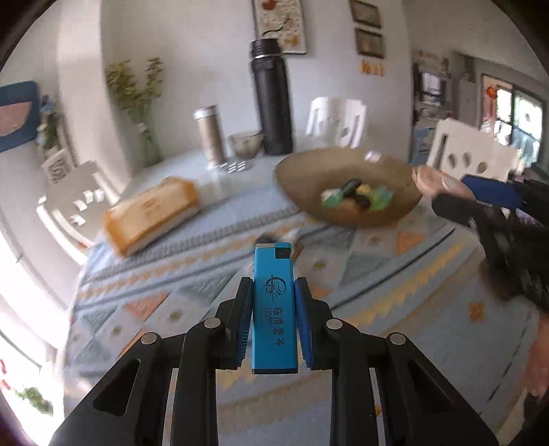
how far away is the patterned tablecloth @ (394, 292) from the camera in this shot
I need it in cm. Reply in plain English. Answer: 21.9 centimetres.
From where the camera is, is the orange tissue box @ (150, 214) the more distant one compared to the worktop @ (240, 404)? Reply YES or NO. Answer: YES
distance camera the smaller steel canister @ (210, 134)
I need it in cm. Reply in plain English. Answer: Maybe 56.7 centimetres.
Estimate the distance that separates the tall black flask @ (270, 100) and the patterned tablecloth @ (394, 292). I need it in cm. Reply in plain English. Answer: About 57.0 centimetres apart.
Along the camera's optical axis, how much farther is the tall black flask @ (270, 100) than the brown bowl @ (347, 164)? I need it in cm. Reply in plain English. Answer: That's about 9.6 centimetres.
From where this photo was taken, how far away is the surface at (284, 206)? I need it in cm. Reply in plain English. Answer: Estimated at 39.8 centimetres.
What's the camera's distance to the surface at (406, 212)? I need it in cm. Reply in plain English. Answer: 24.7 centimetres or so.
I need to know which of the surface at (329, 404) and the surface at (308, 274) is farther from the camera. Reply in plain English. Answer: The farther one is the surface at (308, 274).
